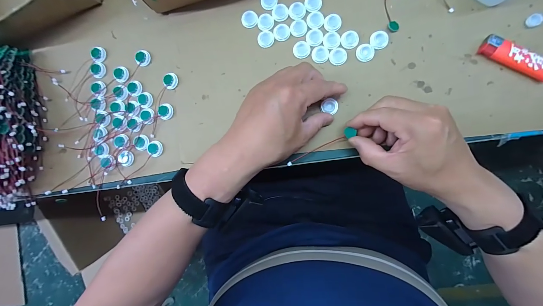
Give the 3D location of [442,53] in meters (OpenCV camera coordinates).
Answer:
(0.220, -0.128, 0.299)

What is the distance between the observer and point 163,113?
1.098 ft

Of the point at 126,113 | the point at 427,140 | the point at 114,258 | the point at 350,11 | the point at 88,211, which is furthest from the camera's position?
the point at 88,211

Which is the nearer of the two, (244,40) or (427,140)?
(427,140)

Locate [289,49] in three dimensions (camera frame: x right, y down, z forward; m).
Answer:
(0.025, -0.143, 0.321)

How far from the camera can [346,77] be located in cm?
31.3

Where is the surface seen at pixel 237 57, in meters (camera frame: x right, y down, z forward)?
(-0.048, -0.134, 0.328)

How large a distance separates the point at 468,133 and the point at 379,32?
0.17 meters

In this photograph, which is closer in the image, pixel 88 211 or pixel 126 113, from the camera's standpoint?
pixel 126 113

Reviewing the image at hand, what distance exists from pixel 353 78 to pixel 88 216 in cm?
125.9

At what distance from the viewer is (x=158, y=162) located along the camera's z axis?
339mm

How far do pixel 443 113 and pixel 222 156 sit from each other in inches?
9.00

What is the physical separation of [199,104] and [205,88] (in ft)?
0.08

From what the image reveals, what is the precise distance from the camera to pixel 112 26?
35.3 centimetres

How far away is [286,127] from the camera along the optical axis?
0.814 ft

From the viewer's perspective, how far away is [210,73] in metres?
0.33

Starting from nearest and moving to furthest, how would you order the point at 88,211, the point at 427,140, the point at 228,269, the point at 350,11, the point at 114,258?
1. the point at 427,140
2. the point at 114,258
3. the point at 350,11
4. the point at 228,269
5. the point at 88,211

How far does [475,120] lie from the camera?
294 mm

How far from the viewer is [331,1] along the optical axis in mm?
312

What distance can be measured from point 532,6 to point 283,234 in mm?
452

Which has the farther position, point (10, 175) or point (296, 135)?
point (10, 175)

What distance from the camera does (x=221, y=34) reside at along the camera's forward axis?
0.33m

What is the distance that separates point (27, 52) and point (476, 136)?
2.162ft
